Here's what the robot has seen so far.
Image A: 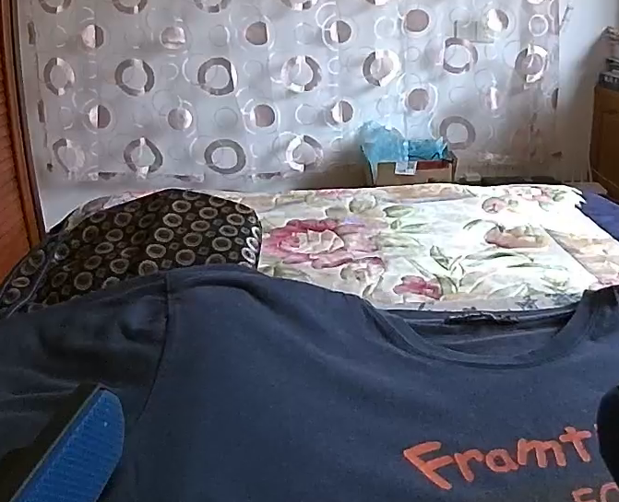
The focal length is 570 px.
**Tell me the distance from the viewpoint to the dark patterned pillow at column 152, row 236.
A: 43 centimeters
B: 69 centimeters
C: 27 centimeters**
A: 43 centimeters

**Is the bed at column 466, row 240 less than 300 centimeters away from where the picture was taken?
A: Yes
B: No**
A: Yes

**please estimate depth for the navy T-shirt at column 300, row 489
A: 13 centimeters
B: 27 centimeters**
B: 27 centimeters

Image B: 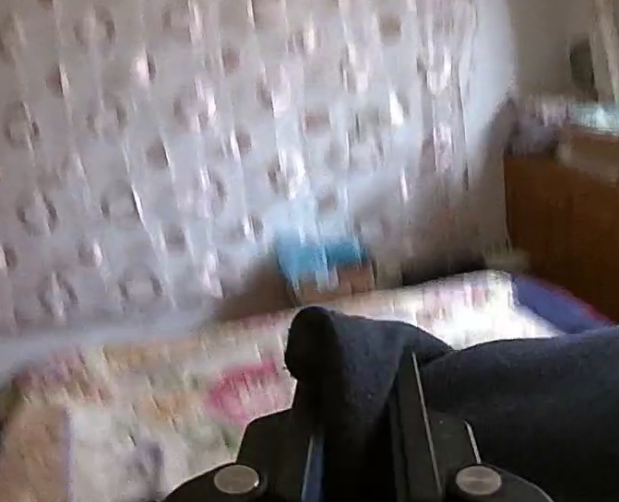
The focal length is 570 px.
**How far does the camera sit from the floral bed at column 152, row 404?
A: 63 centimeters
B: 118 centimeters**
B: 118 centimeters

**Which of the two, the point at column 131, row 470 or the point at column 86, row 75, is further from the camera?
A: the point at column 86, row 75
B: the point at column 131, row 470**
A: the point at column 86, row 75

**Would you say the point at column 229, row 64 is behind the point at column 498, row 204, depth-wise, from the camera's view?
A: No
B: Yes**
A: No

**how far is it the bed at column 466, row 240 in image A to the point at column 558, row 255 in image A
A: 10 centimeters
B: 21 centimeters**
B: 21 centimeters

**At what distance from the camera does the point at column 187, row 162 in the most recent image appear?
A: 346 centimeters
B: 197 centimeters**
B: 197 centimeters

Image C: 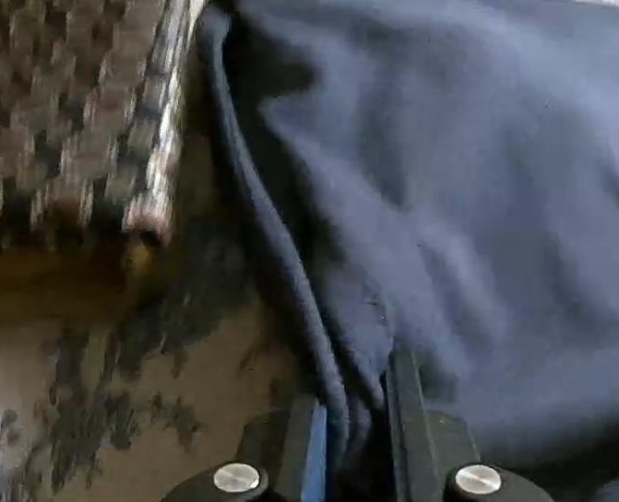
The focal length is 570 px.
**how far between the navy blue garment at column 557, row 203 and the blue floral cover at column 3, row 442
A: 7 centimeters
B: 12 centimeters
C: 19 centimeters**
C: 19 centimeters

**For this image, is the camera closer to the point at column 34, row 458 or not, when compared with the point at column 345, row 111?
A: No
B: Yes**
B: Yes

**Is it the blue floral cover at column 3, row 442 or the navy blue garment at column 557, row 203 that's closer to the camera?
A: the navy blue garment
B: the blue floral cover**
B: the blue floral cover

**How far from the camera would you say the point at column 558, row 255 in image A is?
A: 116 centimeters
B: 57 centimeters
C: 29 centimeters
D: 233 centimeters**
A: 116 centimeters

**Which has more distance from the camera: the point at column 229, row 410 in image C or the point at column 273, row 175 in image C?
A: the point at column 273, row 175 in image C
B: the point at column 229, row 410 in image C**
A: the point at column 273, row 175 in image C

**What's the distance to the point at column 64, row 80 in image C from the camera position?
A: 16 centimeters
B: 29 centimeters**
A: 16 centimeters

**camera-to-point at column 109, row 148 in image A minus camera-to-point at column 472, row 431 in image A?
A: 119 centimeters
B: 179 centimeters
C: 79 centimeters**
B: 179 centimeters

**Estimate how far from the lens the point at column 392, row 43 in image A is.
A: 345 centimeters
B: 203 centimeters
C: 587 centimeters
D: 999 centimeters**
B: 203 centimeters

